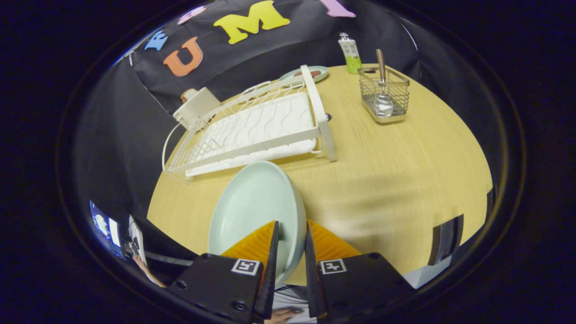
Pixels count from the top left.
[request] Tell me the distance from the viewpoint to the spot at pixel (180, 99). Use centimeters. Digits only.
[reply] 66.5
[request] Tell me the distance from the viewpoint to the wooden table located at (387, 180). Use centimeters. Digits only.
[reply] 18.1
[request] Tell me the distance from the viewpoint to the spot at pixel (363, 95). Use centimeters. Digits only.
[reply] 25.9
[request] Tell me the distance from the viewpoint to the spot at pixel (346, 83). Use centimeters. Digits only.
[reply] 38.0
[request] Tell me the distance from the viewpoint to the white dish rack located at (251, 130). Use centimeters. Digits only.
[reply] 35.2
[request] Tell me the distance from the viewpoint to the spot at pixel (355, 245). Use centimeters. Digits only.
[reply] 13.9
